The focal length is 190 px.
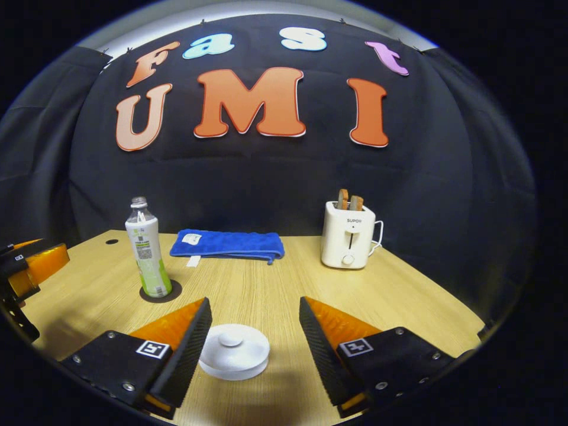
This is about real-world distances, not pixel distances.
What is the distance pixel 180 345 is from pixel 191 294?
28.4 cm

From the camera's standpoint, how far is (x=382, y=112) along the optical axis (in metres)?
0.547

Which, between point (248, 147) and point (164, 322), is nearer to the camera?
point (164, 322)

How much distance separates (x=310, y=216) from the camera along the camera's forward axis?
66.6 cm

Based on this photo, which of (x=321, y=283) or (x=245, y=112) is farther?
(x=245, y=112)

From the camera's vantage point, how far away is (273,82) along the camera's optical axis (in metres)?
0.495

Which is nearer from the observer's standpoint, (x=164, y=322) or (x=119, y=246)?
(x=164, y=322)

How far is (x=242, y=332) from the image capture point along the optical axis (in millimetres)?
160

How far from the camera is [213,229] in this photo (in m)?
0.643

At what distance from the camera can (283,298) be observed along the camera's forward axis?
1.076 ft

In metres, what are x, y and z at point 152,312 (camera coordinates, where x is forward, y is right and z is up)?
(0.218, -0.210, -0.192)

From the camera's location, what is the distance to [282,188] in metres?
0.623

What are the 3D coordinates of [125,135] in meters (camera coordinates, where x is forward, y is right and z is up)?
(0.470, -0.581, 0.349)

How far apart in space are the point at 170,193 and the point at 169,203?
0.040 metres

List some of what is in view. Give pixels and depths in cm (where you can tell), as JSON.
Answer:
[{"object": "folded blue towel", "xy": [226, 244], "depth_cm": 50.7}, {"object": "white teacup lid", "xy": [233, 350], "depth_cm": 13.4}, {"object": "cream toaster", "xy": [348, 236], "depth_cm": 44.0}, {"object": "wooden table", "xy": [404, 307]}, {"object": "bottle", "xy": [145, 248], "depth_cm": 23.7}]

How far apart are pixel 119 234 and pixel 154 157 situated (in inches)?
14.80

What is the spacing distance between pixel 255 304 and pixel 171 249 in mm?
317

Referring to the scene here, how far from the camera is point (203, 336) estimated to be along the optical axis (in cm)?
9.6
